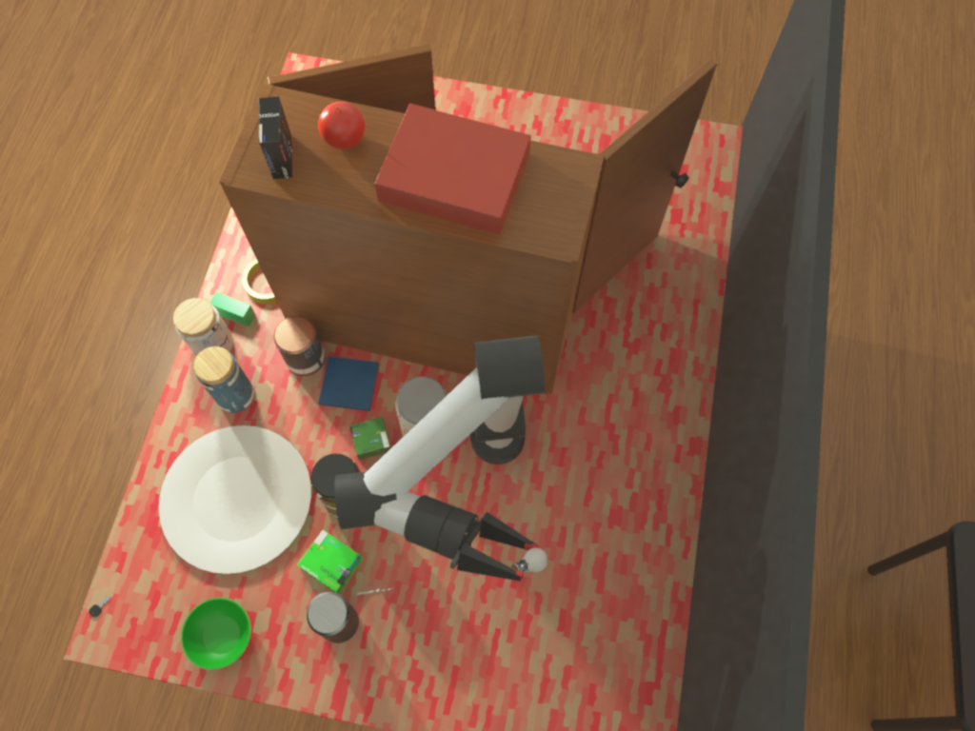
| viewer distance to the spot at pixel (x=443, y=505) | 1.2m |
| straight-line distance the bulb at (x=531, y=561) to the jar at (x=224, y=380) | 0.6m |
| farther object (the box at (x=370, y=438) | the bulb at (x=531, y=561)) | the box |
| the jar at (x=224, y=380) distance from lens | 1.5m |
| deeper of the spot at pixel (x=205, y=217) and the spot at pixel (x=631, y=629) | the spot at pixel (x=205, y=217) |
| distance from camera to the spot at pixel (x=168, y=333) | 2.6m |
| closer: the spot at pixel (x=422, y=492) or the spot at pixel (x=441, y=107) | the spot at pixel (x=422, y=492) |
